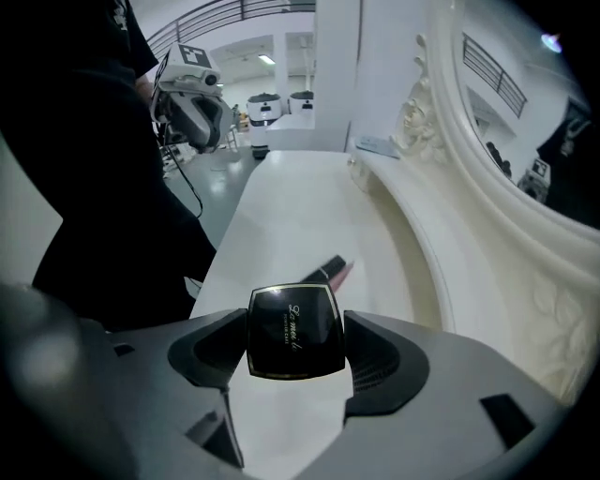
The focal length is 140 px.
Measure how much further back the spot at pixel [234, 226] is relative to the lipstick at [327, 273].
0.078 m
Which object has the greater depth, the square black compact at [292, 331] or the spot at pixel [300, 262]?
the spot at pixel [300, 262]
How much farther away does the spot at pixel [200, 190] sit than the spot at pixel [299, 122]?
0.722 m
i need the depth for the spot at pixel [352, 205]
0.300 m
